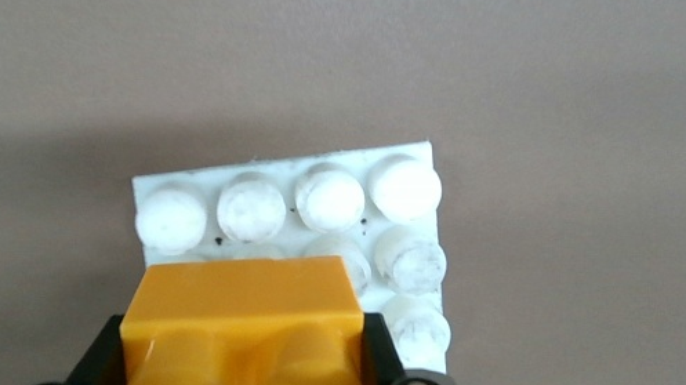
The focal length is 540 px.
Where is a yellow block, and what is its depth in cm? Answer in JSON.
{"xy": [245, 338], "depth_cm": 13.6}
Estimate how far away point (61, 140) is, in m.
0.222
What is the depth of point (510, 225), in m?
0.243
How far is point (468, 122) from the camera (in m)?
0.235
